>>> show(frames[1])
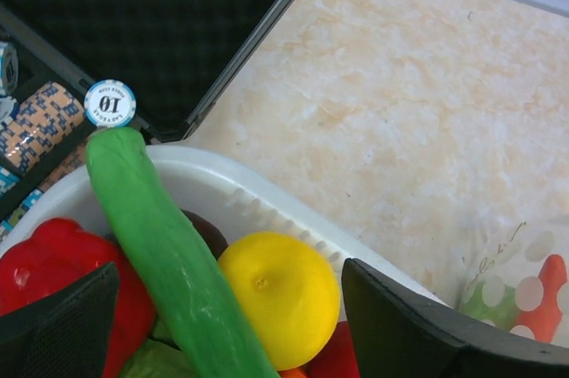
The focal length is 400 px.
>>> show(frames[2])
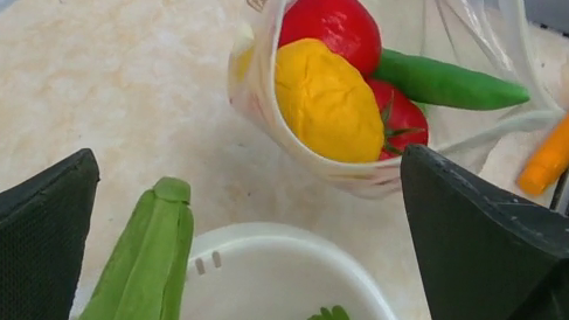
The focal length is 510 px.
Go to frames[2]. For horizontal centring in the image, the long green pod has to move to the left.
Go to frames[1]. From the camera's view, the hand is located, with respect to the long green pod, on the right.
